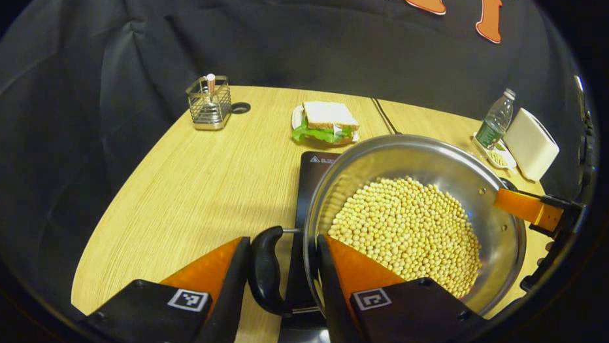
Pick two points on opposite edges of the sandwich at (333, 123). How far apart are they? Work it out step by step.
Actual size ≈ 15.2 cm
Opposite edges: (292, 120), (359, 125)
Size in pixels = √((359 − 292)² + (125 − 120)²) = 67 px
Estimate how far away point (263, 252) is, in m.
0.125
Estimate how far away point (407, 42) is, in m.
0.457
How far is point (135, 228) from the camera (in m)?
0.259
